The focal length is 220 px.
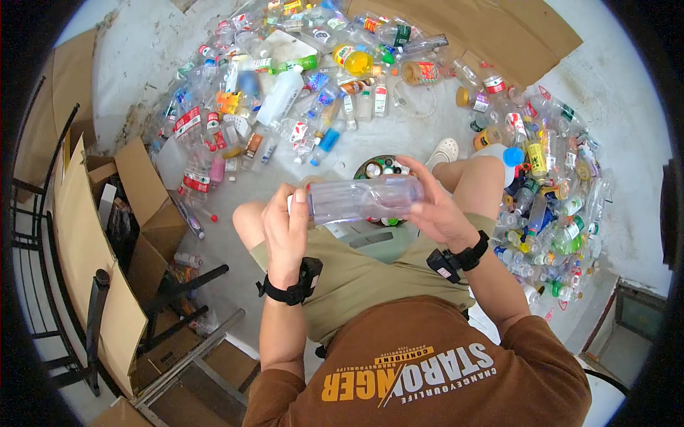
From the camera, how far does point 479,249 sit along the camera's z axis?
29.2 centimetres

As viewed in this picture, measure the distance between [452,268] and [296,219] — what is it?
0.267 metres

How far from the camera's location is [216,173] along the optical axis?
2.817ft

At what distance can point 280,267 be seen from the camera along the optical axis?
0.283 metres

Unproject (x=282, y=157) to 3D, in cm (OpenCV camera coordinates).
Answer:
(-26.4, -24.1, 89.0)

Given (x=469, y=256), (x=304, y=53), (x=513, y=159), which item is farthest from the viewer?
(x=304, y=53)

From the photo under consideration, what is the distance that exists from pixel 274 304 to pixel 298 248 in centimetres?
10.4

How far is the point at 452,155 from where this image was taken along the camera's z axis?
80.9 cm

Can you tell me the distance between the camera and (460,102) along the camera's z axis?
2.554 feet

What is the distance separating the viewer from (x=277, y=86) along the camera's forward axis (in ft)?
2.522

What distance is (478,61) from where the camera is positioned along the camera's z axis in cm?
67.8

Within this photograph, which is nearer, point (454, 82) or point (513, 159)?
point (513, 159)

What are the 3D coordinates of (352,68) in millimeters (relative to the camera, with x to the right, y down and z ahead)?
(32, -595, 754)

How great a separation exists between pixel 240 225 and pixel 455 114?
3.157 ft

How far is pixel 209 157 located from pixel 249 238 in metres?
0.642

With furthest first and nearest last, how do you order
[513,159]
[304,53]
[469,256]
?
[304,53] → [513,159] → [469,256]

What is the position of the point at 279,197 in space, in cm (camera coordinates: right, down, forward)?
(-8.3, -2.1, 27.6)

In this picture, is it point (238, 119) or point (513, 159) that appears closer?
point (513, 159)

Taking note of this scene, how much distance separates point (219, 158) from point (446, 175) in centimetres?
90.9

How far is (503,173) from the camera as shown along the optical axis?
0.409 metres

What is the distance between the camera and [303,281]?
12.65 inches

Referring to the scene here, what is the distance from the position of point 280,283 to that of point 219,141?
777 mm
